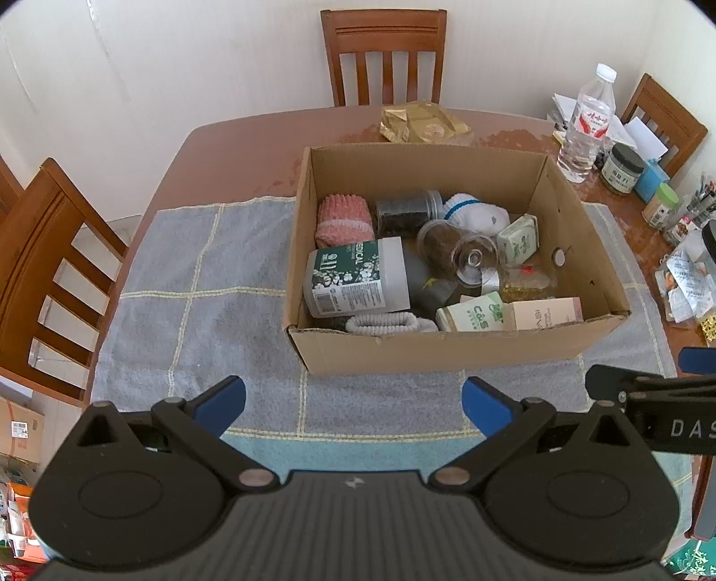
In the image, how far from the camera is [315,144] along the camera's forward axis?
1.664 ft

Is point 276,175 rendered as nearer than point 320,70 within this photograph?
Yes

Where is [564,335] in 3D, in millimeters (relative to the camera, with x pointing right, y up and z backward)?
(171, -28, -230)

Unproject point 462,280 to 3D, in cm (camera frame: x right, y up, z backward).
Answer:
(9.8, 1.9, -29.4)

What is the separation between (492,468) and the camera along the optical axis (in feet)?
0.201

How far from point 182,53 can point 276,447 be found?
1.201 metres

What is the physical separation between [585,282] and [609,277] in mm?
40

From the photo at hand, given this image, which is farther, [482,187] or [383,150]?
[482,187]

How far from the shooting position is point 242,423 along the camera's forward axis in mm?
287

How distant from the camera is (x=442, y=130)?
0.423 metres

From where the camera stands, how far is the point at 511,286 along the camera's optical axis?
0.307 meters

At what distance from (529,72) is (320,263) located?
119.6 centimetres

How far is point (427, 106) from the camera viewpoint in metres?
0.449

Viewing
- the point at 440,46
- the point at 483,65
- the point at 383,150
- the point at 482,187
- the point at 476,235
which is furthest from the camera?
the point at 483,65

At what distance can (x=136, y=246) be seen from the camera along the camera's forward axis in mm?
413

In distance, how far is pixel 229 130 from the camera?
21.86 inches

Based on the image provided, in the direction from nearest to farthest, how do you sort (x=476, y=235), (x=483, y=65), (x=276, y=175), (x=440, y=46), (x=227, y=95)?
(x=476, y=235)
(x=276, y=175)
(x=440, y=46)
(x=483, y=65)
(x=227, y=95)

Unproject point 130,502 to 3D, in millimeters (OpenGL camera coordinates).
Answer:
(-41, -37, -43)

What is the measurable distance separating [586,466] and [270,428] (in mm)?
278

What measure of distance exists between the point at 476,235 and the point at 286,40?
993 millimetres

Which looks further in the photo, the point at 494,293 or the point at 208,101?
the point at 208,101

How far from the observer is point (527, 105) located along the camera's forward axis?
99.4cm

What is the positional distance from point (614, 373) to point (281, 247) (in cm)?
35.2
